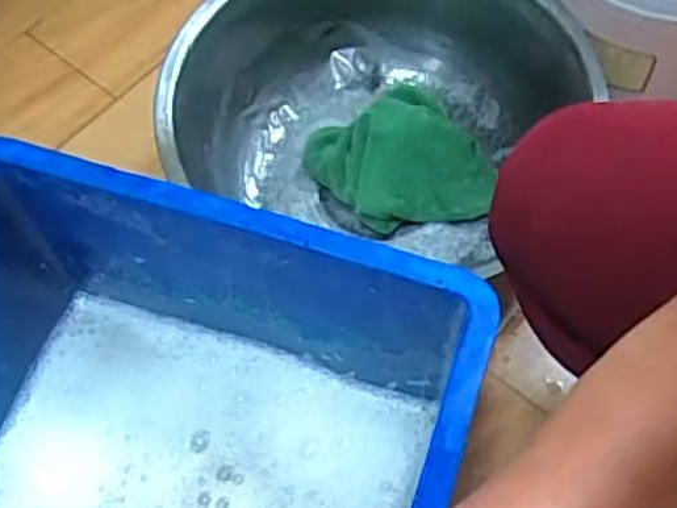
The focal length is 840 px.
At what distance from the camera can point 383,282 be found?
51.4 centimetres

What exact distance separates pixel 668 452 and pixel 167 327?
0.50 metres

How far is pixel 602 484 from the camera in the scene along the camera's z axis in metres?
0.26

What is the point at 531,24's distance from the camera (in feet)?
2.56

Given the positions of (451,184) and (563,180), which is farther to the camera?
(451,184)

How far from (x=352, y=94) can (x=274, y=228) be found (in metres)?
0.38

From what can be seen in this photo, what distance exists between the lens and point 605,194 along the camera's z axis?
1.445 ft

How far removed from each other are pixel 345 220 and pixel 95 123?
0.29m

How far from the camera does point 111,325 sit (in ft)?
2.31

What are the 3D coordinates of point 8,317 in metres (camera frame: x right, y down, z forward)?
(-0.259, 0.050, 0.672)

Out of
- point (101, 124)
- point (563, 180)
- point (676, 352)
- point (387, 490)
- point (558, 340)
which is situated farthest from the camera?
point (101, 124)

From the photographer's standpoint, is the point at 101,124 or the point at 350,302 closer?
the point at 350,302

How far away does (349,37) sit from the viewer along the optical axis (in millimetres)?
854

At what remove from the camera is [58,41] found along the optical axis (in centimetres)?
94.3

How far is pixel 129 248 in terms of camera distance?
60.5 centimetres

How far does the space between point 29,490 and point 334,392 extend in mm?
242

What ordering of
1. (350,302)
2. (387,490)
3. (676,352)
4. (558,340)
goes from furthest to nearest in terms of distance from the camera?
(387,490)
(350,302)
(558,340)
(676,352)

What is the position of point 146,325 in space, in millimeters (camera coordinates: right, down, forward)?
(-157, 59, 697)

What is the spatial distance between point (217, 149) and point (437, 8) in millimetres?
258

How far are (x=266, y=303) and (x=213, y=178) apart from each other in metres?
0.21

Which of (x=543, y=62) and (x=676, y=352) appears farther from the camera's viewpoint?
(x=543, y=62)

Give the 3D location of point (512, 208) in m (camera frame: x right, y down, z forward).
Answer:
(0.098, -0.026, 0.468)

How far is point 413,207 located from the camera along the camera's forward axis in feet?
2.53
